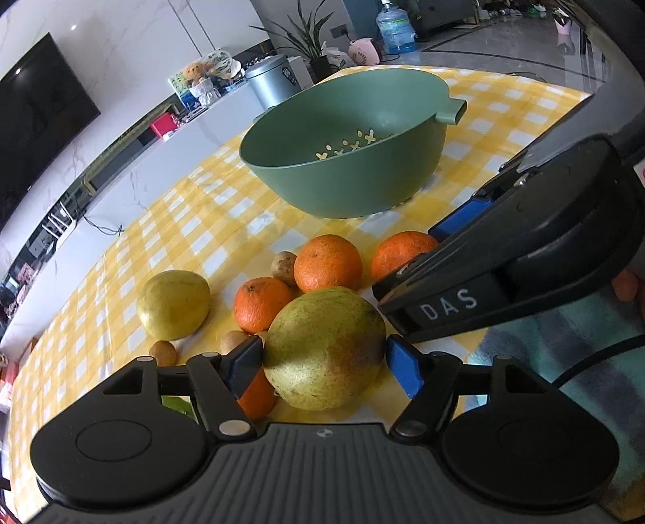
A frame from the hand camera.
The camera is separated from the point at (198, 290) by 235 mm.
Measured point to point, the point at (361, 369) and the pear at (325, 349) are 19 mm apart.
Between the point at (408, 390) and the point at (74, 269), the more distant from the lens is the point at (74, 269).
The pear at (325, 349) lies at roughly 126 mm from the camera.
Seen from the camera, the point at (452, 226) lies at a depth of 161 mm.
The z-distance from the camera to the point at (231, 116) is 1524 mm.
